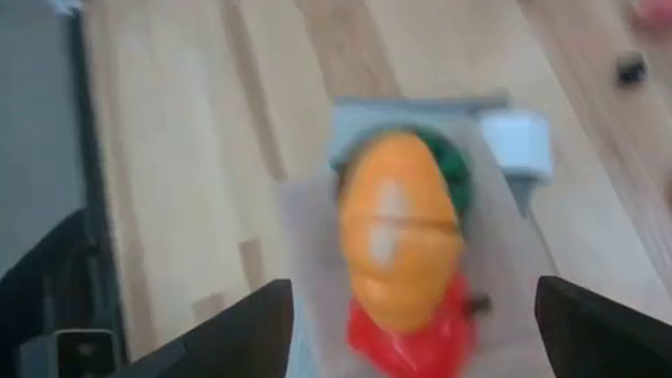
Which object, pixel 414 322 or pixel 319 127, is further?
pixel 319 127

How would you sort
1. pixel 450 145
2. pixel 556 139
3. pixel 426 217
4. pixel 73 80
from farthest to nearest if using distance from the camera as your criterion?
pixel 73 80 > pixel 556 139 > pixel 450 145 > pixel 426 217

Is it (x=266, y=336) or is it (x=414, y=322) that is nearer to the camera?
(x=266, y=336)

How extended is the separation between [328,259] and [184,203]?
0.142m

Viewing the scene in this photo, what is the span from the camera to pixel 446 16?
0.980 ft

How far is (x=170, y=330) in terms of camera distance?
0.305m

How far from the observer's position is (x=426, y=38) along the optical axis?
29.9 centimetres

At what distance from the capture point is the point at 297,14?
343mm

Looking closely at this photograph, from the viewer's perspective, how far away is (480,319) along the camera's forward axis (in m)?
0.207

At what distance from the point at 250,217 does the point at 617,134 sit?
8.94 inches

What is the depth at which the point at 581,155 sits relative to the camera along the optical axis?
9.59 inches

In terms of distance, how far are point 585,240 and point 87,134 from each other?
1.221 feet

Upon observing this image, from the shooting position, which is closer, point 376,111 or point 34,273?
point 376,111

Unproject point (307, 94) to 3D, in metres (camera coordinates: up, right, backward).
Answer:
(0.064, -0.019, -0.320)

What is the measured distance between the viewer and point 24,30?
455 millimetres

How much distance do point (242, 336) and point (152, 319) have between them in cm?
26.8

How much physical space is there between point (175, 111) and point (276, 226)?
131 millimetres

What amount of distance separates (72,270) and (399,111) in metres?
0.249

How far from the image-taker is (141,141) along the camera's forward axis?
1.188ft

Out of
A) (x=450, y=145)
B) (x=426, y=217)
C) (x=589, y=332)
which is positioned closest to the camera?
(x=589, y=332)

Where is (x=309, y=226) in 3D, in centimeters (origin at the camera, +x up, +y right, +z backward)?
(-2.0, -1.3, -24.4)

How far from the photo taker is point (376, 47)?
0.311 metres

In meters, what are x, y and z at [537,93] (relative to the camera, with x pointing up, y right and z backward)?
(0.056, 0.119, -0.262)
